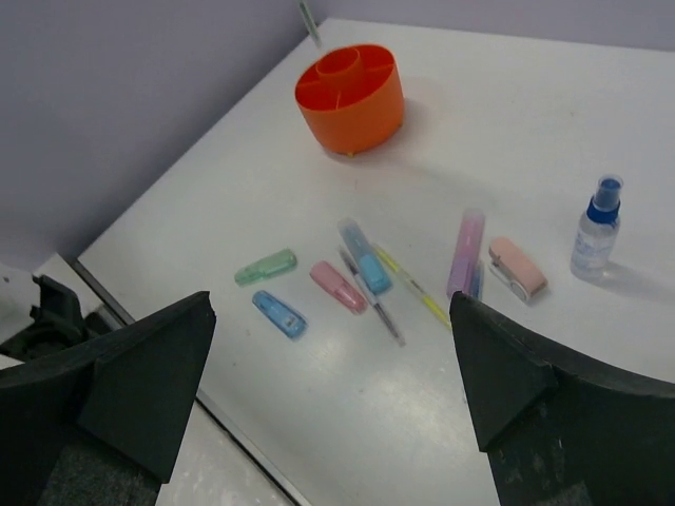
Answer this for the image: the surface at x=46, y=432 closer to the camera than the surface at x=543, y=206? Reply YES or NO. YES
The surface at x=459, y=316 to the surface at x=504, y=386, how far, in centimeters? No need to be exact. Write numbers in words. four centimetres
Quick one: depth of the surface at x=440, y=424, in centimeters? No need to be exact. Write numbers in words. thirty-eight centimetres
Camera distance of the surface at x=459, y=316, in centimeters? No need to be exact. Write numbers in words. fourteen centimetres
